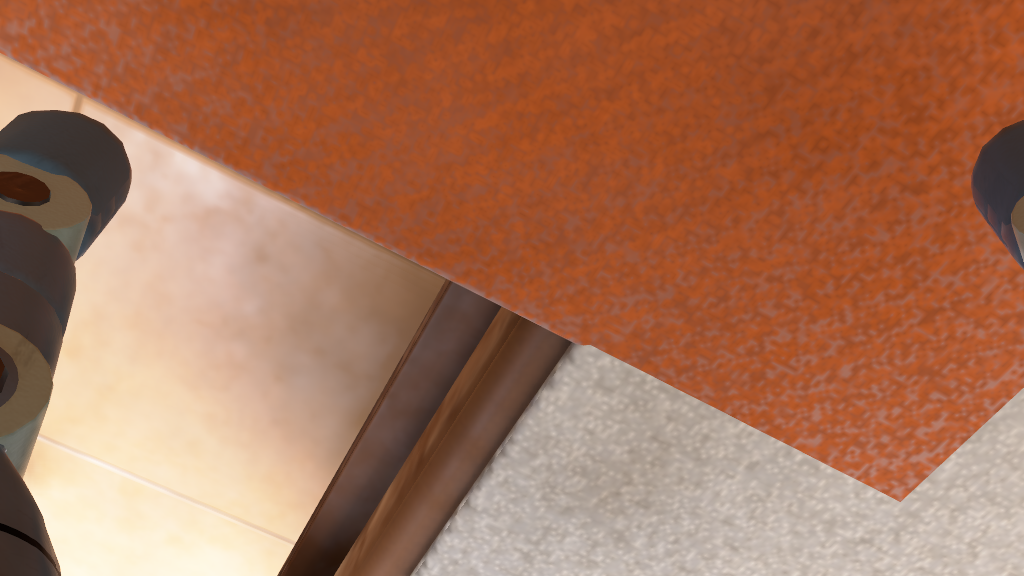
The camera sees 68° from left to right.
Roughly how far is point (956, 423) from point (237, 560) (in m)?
0.797

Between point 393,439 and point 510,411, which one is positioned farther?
point 393,439

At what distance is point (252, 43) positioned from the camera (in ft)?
0.496

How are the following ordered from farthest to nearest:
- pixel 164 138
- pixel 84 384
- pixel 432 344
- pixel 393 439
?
pixel 84 384, pixel 164 138, pixel 393 439, pixel 432 344

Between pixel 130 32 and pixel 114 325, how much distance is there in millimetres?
615

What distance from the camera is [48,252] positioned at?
3.49 inches

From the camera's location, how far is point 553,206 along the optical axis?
0.163 m

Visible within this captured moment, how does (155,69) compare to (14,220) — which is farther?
(155,69)

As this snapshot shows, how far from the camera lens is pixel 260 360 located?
69.9cm

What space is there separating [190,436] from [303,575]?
0.330m

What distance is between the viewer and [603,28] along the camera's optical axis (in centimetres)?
14.6

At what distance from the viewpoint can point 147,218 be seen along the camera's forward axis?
25.19 inches

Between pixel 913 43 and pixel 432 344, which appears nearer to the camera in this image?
pixel 913 43

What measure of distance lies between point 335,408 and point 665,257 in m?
0.599

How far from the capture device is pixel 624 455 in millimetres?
193

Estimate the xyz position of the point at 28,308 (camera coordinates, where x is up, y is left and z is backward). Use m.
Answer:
(-0.002, 0.051, -0.080)

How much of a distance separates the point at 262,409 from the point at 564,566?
57.3 cm

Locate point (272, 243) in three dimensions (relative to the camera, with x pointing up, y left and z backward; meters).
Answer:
(0.037, 0.201, -0.644)

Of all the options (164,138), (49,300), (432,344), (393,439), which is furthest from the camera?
(164,138)

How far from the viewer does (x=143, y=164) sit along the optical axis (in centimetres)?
61.8

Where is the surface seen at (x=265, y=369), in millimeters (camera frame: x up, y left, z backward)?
(-75, 226, -704)

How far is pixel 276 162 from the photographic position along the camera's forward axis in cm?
16.2
